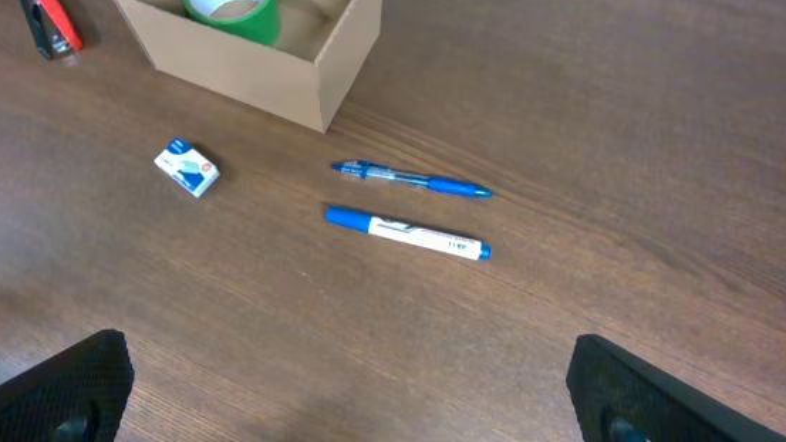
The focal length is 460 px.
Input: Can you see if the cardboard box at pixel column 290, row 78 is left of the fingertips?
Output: yes
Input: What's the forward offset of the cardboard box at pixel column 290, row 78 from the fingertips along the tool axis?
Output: Measured along the approach axis, the fingertips are short of the cardboard box at pixel column 290, row 78 by 304 millimeters.
